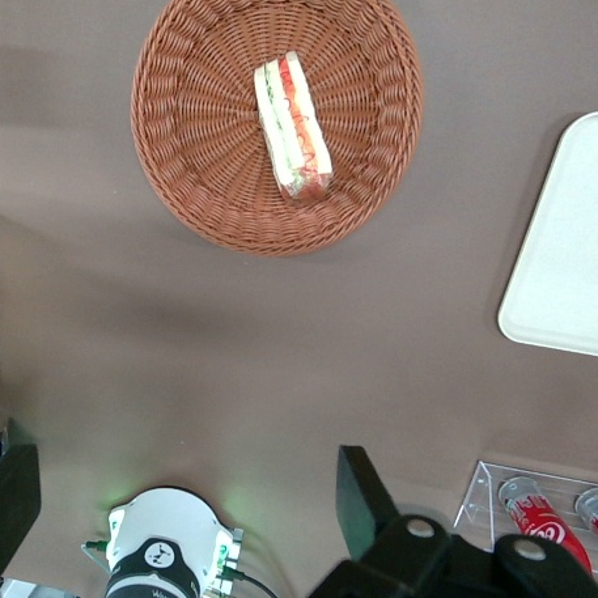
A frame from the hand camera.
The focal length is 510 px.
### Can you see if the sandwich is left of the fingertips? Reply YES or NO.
NO

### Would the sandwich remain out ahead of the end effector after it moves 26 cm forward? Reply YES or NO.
YES

